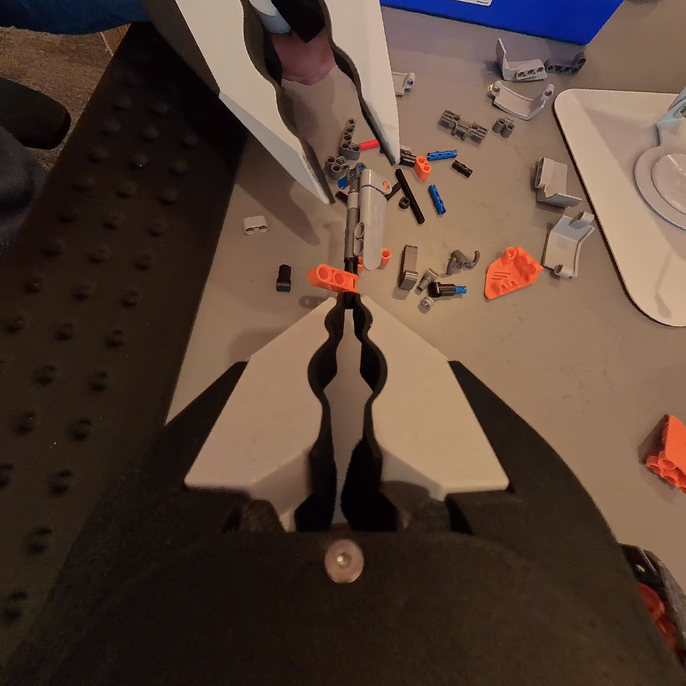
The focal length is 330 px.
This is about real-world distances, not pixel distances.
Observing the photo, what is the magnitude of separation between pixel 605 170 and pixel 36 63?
1894 mm

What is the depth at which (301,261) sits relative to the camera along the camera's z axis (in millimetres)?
214

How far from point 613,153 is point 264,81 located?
11.56 inches

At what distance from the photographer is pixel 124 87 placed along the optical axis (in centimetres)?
21.4

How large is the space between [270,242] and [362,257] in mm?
97

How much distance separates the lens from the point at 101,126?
0.667 ft

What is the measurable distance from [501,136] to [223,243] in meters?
0.239

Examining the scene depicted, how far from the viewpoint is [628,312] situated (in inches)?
8.95

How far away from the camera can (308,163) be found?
14.5 centimetres

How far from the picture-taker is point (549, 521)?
0.059 meters

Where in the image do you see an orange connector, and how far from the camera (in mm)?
(333, 278), 138 mm

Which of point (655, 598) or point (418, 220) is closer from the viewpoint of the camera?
point (655, 598)

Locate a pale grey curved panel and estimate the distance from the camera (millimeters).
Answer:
(370, 218), 145 millimeters

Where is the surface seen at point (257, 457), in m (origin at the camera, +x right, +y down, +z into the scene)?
(-0.017, 0.023, 0.070)

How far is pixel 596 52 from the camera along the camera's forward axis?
312 mm

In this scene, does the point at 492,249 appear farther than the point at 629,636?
Yes

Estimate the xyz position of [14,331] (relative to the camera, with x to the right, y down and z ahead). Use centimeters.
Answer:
(-15.7, -0.6, 16.3)

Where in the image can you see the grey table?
(489, 362)

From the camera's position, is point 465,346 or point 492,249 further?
point 492,249

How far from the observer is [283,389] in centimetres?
8.6
